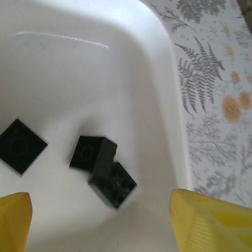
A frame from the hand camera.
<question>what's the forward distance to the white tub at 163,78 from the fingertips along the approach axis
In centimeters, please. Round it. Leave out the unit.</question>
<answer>12</answer>
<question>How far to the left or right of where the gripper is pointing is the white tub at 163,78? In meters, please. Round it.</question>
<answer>right: 0.06</answer>
